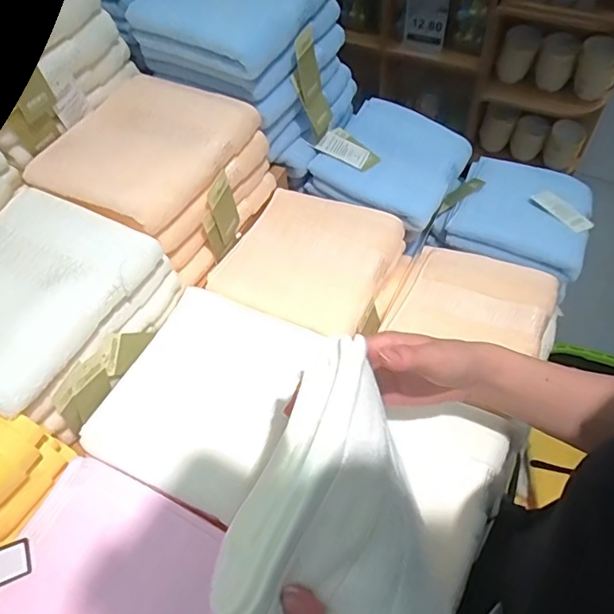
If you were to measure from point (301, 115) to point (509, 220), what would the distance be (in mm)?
294

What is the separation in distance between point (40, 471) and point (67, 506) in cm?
3.5

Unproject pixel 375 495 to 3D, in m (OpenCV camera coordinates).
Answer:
(0.037, 0.101, 0.268)

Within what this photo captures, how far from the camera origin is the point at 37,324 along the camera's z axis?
0.386m

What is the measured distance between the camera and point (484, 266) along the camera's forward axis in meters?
0.594

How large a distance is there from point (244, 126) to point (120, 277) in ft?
0.710

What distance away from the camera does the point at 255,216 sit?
0.600m

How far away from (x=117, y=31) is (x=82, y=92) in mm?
85

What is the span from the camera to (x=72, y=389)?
410 mm

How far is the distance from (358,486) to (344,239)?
0.342m

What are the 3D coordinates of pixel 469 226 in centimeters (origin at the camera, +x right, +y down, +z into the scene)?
(20.3, -10.1, 62.8)

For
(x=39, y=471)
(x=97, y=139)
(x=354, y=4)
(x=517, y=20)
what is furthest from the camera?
(x=354, y=4)

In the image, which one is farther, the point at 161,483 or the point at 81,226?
the point at 81,226

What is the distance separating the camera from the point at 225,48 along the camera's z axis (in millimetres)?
505

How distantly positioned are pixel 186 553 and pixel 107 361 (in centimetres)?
17.5

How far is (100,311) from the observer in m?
0.413

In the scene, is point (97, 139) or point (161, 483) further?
point (97, 139)

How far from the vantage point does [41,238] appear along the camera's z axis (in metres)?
0.445

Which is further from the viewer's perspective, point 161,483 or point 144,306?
point 144,306

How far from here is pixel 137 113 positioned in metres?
0.519

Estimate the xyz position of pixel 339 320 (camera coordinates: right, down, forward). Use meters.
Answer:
(0.033, 0.013, 0.503)

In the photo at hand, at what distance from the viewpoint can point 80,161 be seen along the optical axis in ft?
1.587

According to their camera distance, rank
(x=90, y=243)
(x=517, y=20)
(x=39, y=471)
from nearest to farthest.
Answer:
(x=39, y=471) < (x=90, y=243) < (x=517, y=20)
